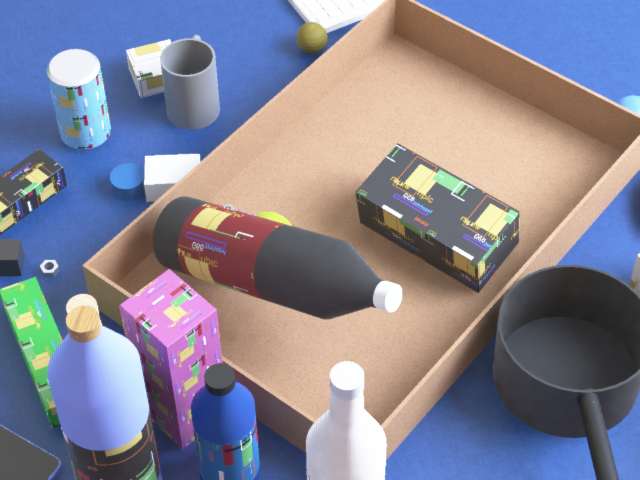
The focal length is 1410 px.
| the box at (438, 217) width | 0.11 m |
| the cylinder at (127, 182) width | 0.04 m |
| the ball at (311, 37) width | 0.04 m |
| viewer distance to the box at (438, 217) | 1.66 m |
